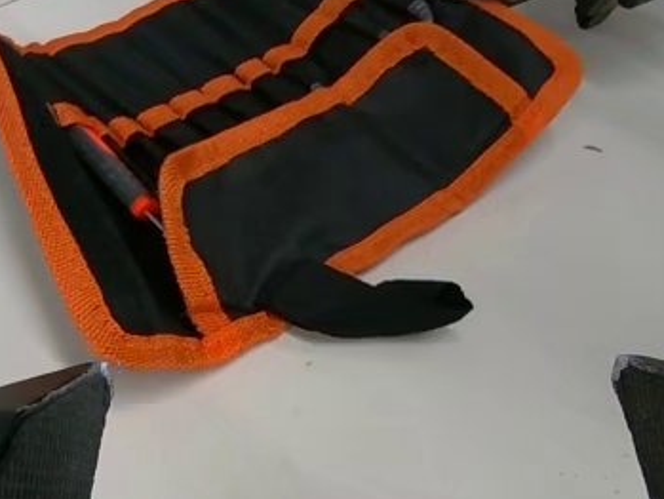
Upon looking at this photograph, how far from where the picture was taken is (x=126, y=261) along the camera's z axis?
0.707 feet

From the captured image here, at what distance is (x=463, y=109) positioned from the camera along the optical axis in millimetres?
280

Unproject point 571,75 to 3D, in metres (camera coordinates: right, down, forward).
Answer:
(0.086, -0.062, 0.280)

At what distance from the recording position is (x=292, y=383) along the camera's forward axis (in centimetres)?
20.6

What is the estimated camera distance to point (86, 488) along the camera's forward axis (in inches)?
3.54

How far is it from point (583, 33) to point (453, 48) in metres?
0.092

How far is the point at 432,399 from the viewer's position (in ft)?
0.678

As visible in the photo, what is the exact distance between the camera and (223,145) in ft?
0.831

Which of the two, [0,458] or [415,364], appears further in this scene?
[415,364]

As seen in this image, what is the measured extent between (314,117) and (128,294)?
10.2 cm

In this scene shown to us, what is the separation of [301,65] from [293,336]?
4.86 inches

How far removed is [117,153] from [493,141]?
0.131 meters

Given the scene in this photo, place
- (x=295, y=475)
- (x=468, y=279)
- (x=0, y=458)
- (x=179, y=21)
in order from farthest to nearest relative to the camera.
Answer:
(x=179, y=21)
(x=468, y=279)
(x=295, y=475)
(x=0, y=458)

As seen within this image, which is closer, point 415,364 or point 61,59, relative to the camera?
point 415,364

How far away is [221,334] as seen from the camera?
212 mm

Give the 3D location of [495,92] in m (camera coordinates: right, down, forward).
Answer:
(0.059, -0.057, 0.281)

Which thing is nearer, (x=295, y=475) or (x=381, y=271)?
(x=295, y=475)

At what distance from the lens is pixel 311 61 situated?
29.8 cm

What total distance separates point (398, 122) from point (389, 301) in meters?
0.080

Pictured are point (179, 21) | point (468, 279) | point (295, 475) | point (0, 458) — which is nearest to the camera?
point (0, 458)

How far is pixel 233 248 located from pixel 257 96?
0.078 meters

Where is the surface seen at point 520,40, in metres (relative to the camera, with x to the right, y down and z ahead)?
(0.069, -0.076, 0.286)

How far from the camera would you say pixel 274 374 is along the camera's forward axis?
0.208 m
